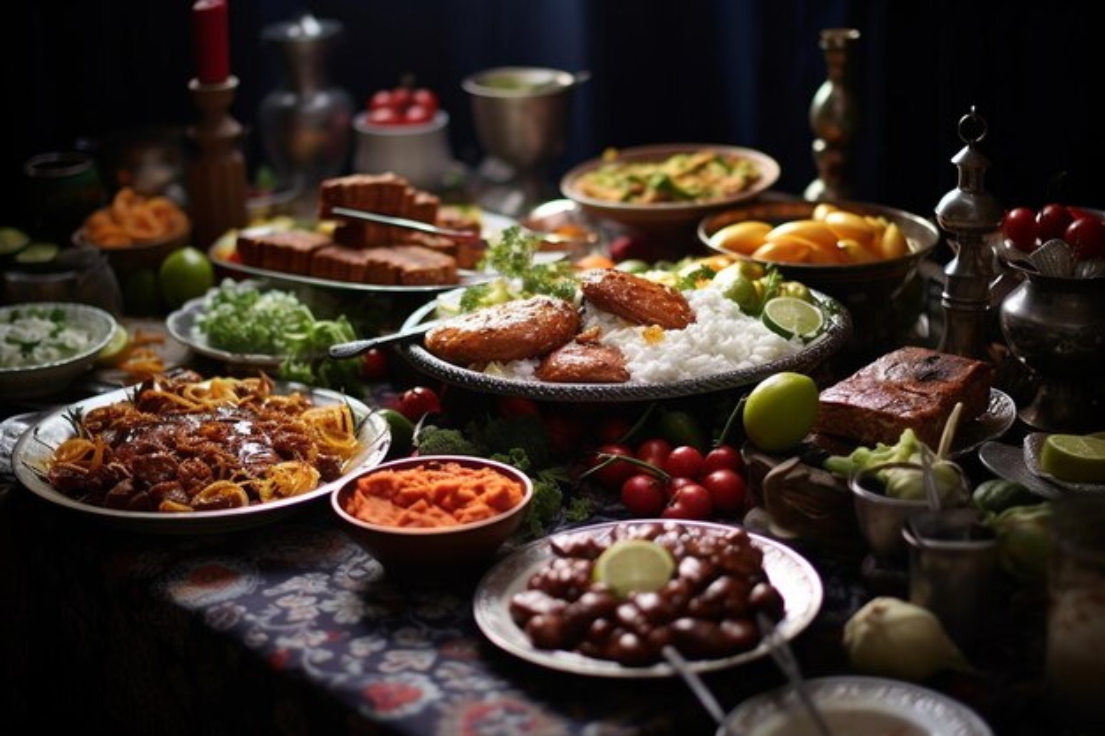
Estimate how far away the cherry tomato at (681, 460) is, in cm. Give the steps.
Edges: (665, 462), (704, 462)
Actual size ≈ 7.2 cm
Size in pixels = 704 − 665 = 39 px
Focal length ≈ 1360 px
Distance = focal length × actual size / size in pixels = 1360 × 7.2 / 39 = 251.1 cm
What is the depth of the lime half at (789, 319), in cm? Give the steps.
Edges: (761, 318), (824, 318)
Actual size ≈ 12.8 cm
Size in pixels = 824 − 761 = 63 px
Distance = focal length × actual size / size in pixels = 1360 × 12.8 / 63 = 276.3 cm
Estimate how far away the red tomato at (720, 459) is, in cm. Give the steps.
Edges: (703, 463), (742, 461)
Actual size ≈ 7.2 cm
Size in pixels = √((742 − 703)² + (463 − 461)²) = 39 px
Distance = focal length × actual size / size in pixels = 1360 × 7.2 / 39 = 251.1 cm
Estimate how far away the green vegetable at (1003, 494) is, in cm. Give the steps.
Edges: (971, 496), (1042, 501)
Actual size ≈ 11.0 cm
Size in pixels = √((1042 − 971)² + (501 − 496)²) = 71 px
Distance = focal length × actual size / size in pixels = 1360 × 11.0 / 71 = 210.7 cm
